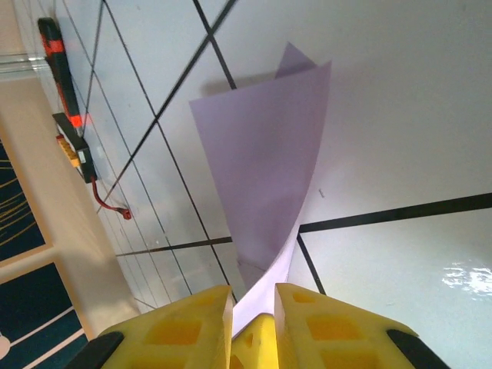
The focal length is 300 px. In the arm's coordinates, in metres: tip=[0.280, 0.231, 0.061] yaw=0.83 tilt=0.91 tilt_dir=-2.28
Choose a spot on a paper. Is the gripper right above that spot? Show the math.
Paper: at (265, 169)
Spot straight below the gripper: (349, 237)
Error right in the picture ≈ -0.048 m
Error up in the picture ≈ 0.013 m
Picture right, in the arm's axes = (cos(yaw), sin(yaw)) = (cos(0.83), sin(0.83)) = (0.675, 0.738)
Picture up, in the arm's axes = (-sin(yaw), cos(yaw)) = (-0.738, 0.675)
Move = error right * picture right + error up * picture up = -0.048 * (0.675, 0.738) + 0.013 * (-0.738, 0.675) = (-0.042, -0.027) m
New position = tip + move = (0.280, 0.231) + (-0.042, -0.027) = (0.238, 0.204) m
Distance to move = sqrt((-0.042)^2 + (-0.027)^2) = 0.050 m
Lined up (within 0.02 m)? 0.050 >= 0.02, so no
